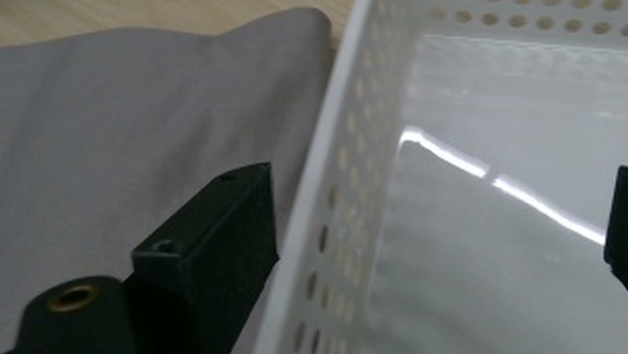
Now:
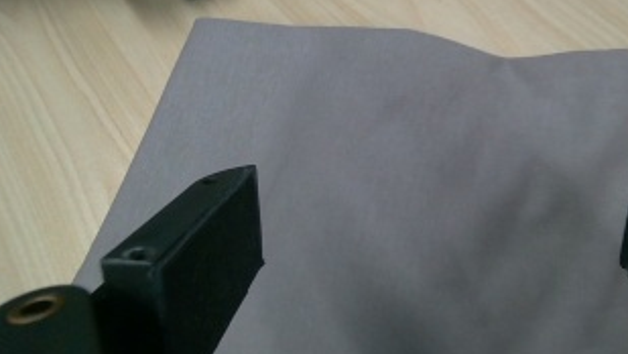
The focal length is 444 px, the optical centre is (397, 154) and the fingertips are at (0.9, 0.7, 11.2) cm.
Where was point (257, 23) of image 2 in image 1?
out of view
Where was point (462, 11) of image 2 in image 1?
[196, 7]
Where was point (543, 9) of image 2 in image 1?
out of view
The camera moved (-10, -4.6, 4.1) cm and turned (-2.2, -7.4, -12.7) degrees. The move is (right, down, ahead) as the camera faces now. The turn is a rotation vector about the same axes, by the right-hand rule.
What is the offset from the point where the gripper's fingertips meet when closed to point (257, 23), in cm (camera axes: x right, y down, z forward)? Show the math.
Match in image 1: out of view, so can't triangulate
Depth by eye ≈ 22.0 cm
Right of the camera = (x − centre x) × depth / focal length = (257 − 397) × 22.0 / 444 = -6.9 cm
Down from the camera = (y − centre y) × depth / focal length = (23 − 154) × 22.0 / 444 = -6.5 cm
Offset = (right, down, depth) − fingertips = (-6.9, -6.5, 22.0) − (0.9, 0.7, 11.2) = (-7.8, -7.2, 10.8) cm
Is that point where the fingertips would close? no
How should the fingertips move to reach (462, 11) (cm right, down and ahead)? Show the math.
Match in image 1: (196, 7)
Lens distortion: small
With the camera's turn undone = (196, 7) rotated by (2.2, 7.4, 12.7) degrees = (296, -39)
Parallax in x = 296 − 462 = -166 px
Pixels from centre = 296 − 397 = -101 px
Depth = (focal length × move right − pixels from centre × move ahead) / parallax = (444 × (-10) − (-101) × 4.1) / (-166) = (-4440 − (-414.1)) / (-166) = -4025.9 / (-166) = 24.3 cm
Right of the camera = (x − centre x) × depth / focal length = (462 − 397) × 24.3 / 444 = 3.6 cm
Down from the camera = (y − centre y) × depth / focal length = (11 − 154) × 24.3 / 444 = -7.8 cm
Offset = (right, down, depth) − fingertips = (3.6, -7.8, 24.3) − (0.9, 0.7, 11.2) = (2.7, -8.5, 13.1) cm
Is that point where the fingertips would close? no
